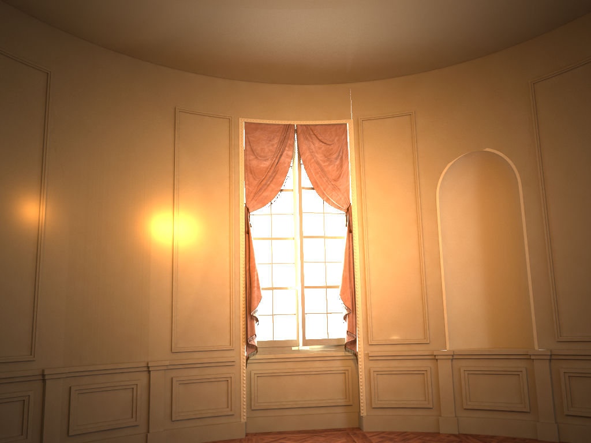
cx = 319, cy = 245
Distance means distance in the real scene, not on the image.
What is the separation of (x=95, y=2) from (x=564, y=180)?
4924mm

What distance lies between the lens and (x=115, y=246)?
5345mm

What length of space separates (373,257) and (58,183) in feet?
11.4

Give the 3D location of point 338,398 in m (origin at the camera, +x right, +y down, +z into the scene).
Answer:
(0.23, 1.84, 6.15)

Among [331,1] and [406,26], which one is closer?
[331,1]

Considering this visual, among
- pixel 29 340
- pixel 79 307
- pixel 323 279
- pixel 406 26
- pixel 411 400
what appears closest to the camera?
pixel 29 340

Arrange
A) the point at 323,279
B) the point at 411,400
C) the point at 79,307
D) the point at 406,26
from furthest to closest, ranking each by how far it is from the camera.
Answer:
1. the point at 323,279
2. the point at 411,400
3. the point at 406,26
4. the point at 79,307

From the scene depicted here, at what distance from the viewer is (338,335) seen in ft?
20.5

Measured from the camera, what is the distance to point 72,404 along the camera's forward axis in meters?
4.82

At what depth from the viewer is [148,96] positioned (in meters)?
5.82

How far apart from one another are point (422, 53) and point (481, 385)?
12.4 feet

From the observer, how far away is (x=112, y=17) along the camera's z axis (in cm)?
505

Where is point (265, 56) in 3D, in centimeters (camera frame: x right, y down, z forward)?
(-61, -216, 586)

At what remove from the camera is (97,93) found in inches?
214

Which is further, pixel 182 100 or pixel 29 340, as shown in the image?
pixel 182 100

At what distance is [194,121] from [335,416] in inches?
153

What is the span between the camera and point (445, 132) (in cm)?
611

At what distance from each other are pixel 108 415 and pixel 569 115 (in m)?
5.57

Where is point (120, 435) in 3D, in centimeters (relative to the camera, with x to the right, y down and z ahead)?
(-198, 190, 511)

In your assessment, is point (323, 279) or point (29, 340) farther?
point (323, 279)

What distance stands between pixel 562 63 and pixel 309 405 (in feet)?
15.5

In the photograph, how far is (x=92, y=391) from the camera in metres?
4.98

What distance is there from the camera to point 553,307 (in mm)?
5206
